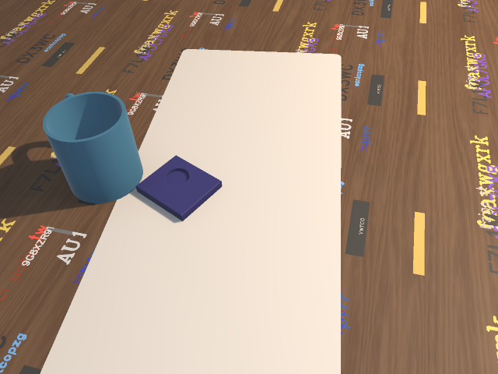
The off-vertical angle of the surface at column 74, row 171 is 0°.
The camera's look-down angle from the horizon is 46°.
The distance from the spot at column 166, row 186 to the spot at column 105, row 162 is 6.1 centimeters.
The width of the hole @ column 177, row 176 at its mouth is 2.3 centimeters.
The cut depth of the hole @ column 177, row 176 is 0.3 centimeters.
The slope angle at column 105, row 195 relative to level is 90°.
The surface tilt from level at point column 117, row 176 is 90°.
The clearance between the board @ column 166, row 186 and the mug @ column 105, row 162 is 0.5 centimeters.
